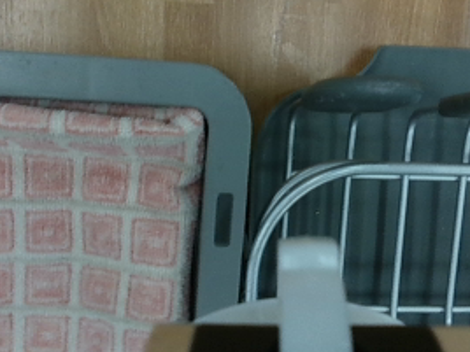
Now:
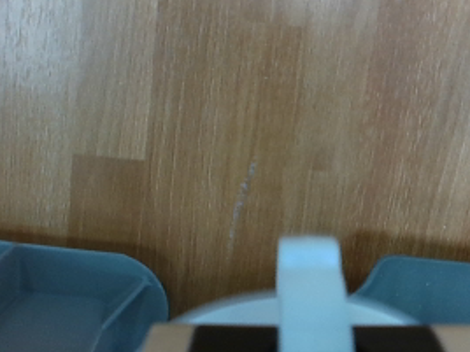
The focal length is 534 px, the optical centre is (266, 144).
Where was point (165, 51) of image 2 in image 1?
out of view
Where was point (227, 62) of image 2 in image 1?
out of view
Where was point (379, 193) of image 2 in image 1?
[374, 16]
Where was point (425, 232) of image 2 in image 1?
[408, 42]
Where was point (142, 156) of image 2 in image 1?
[211, 1]
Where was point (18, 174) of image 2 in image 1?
[127, 19]
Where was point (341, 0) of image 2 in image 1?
out of view
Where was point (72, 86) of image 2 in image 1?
out of view
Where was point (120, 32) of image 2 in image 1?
out of view
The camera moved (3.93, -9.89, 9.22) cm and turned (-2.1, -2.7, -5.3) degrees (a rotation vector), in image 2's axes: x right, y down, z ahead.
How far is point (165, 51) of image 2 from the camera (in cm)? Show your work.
In image 1: out of view, so can't triangulate
Depth ≈ 20.1 cm
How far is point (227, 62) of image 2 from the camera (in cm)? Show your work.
In image 1: out of view, so can't triangulate
Depth ≈ 20.2 cm
